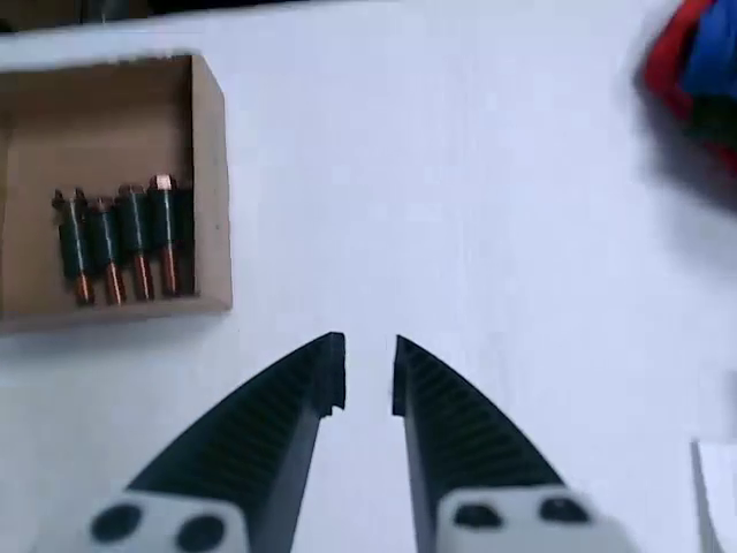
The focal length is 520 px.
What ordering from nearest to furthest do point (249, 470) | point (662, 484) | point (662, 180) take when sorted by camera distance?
point (249, 470)
point (662, 484)
point (662, 180)

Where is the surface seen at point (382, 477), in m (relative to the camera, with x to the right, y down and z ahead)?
(0.002, 0.115, 0.298)

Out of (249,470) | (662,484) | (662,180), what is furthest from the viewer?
(662,180)

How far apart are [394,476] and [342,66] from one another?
0.886 feet

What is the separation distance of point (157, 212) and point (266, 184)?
0.228ft

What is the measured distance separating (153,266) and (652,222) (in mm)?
315

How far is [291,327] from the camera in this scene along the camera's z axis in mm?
320

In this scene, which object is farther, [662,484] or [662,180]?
[662,180]

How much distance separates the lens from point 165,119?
35.2 cm

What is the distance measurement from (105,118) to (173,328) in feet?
0.507

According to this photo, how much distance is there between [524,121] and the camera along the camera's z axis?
0.348m

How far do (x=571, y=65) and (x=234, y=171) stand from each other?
24.0cm

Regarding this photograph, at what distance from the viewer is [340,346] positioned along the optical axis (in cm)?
12.9

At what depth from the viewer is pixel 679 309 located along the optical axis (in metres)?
0.313

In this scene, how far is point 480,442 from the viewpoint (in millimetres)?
94

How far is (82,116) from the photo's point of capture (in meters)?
0.352

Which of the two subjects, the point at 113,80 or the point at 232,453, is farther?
the point at 113,80

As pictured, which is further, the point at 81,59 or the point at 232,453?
the point at 81,59

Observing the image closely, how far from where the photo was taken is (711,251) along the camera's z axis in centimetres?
32.0

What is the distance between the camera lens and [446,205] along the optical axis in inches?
13.21

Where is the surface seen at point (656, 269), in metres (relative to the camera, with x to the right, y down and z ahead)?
(0.170, -0.005, 0.319)

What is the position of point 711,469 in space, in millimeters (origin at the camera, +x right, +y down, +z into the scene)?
(185, 107, 289)

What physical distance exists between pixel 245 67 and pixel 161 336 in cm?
19.2
